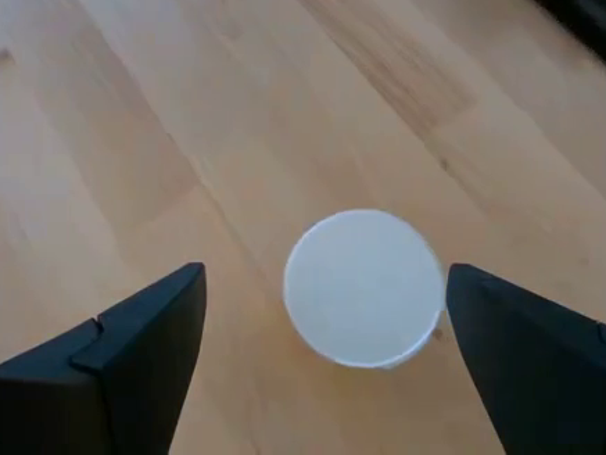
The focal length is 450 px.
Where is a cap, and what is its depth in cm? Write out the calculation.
Position in the image: (364, 289)
Opposite edges: (363, 210), (363, 368)
Size in pixels = 368 - 210 = 158 px
Physical size ≈ 4.6 cm
Distance = focal length × physical size / size in pixels = 450 × 4.6 / 158 = 13.1 cm
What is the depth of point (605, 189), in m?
0.198
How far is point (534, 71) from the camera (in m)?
0.218
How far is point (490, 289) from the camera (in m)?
0.087
